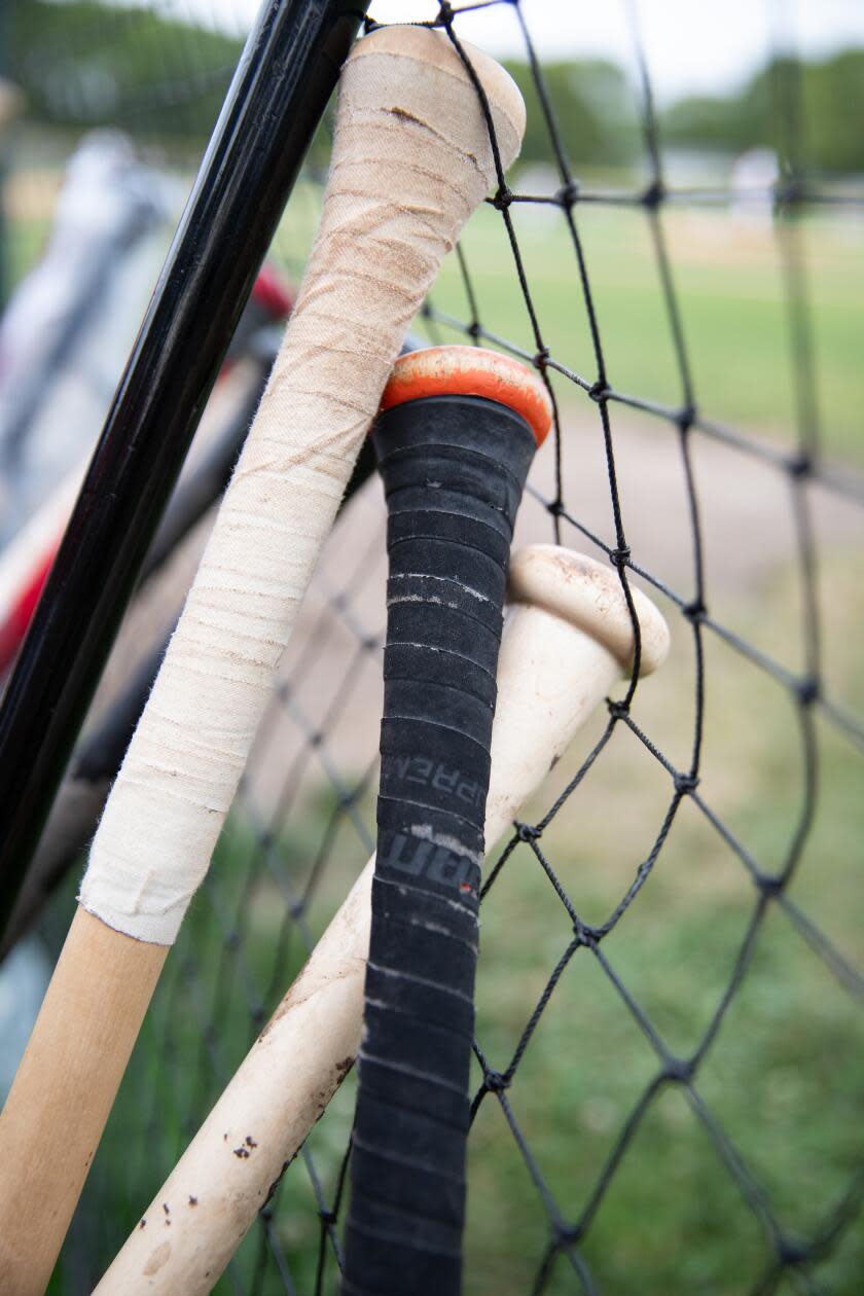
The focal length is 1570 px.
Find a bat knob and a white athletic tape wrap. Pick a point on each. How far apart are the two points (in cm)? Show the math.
Bat knob: pixel (472, 383), depth ≈ 48.2 cm
White athletic tape wrap: pixel (299, 455), depth ≈ 48.2 cm
Offset across the image ≈ 5.8 cm
Depth offset = 48.2 - 48.2 = 0.0 cm
Total distance = sqrt(offset across the image^2 + depth offset^2) = sqrt(5.8^2 + 0.0^2) = 5.8 cm
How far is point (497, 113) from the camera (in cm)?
47.1
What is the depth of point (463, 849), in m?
0.45
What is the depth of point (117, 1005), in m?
0.48
